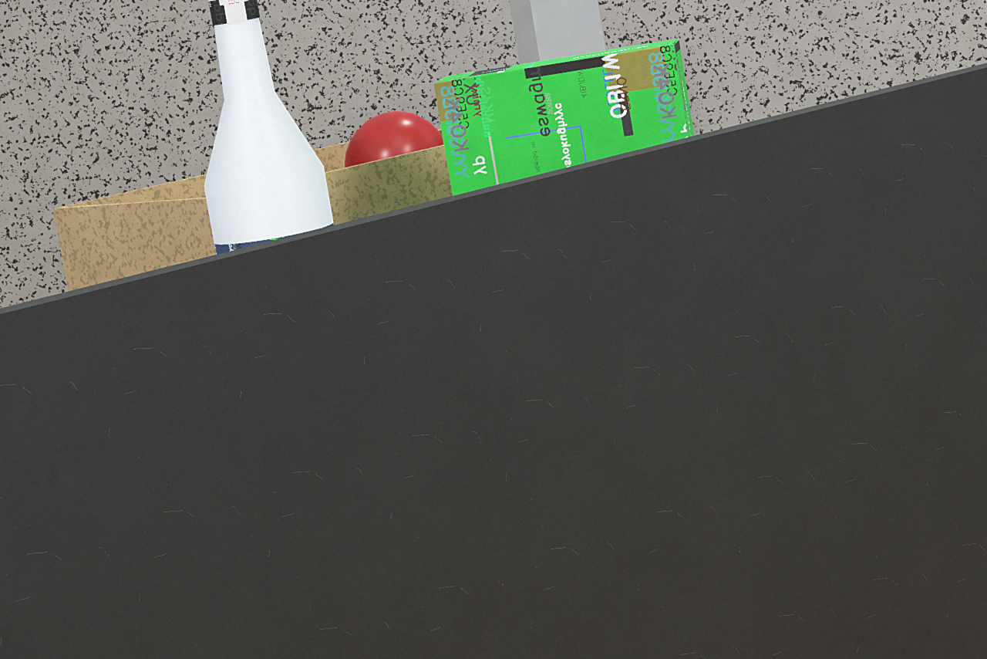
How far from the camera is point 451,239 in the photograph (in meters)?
1.56

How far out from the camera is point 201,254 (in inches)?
90.23

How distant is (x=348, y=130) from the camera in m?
4.88

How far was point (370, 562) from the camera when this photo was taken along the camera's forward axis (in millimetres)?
1528

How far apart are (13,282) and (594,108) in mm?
2878

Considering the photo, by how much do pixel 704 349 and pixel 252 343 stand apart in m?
0.28

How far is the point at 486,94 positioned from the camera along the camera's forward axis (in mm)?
2228

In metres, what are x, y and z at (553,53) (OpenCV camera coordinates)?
(0.073, -0.336, 4.208)

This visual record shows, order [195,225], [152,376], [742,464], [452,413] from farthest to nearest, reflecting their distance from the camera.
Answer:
[195,225], [742,464], [452,413], [152,376]

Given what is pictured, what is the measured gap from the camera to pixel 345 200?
2329 mm

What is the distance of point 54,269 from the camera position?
4.98 m

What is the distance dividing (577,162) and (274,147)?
0.21 metres

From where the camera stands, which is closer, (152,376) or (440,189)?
(152,376)

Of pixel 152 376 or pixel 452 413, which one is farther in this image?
pixel 452 413

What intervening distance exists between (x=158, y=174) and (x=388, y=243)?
343.1 cm

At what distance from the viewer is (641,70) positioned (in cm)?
221.4

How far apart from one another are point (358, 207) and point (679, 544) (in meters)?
0.73

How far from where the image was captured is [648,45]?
88.63 inches

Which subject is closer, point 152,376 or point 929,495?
point 152,376

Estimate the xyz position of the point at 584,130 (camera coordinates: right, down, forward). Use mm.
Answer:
(58, -128, 2224)

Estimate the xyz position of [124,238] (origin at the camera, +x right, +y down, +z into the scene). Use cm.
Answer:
(-25.2, -6.2, 235.5)

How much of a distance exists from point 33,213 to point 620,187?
11.223 feet

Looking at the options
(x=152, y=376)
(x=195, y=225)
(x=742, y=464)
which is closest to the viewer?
(x=152, y=376)
